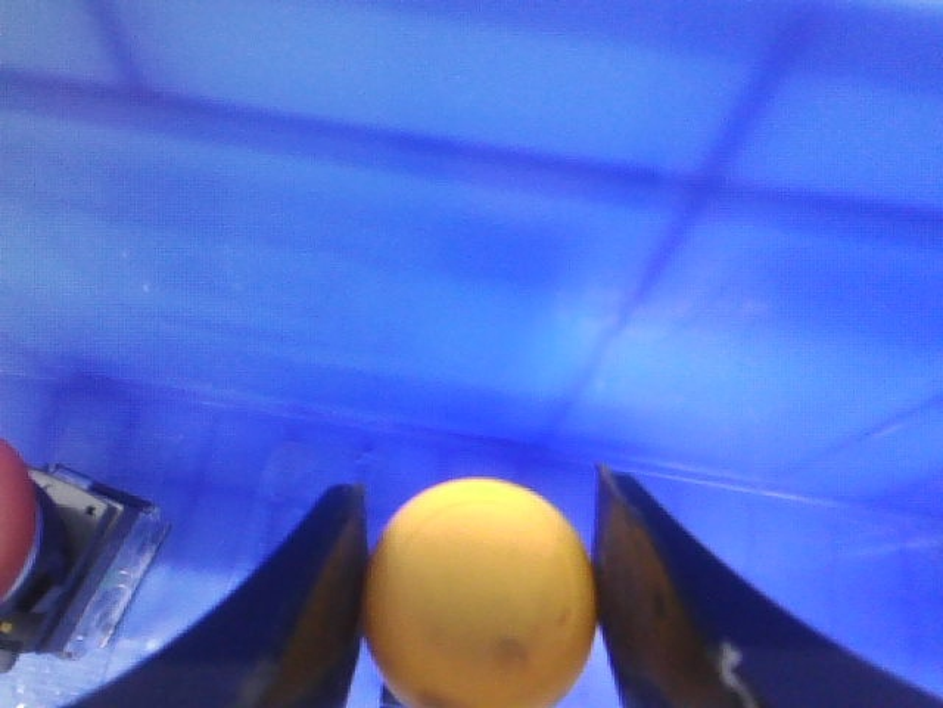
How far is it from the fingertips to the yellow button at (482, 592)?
1.5 centimetres
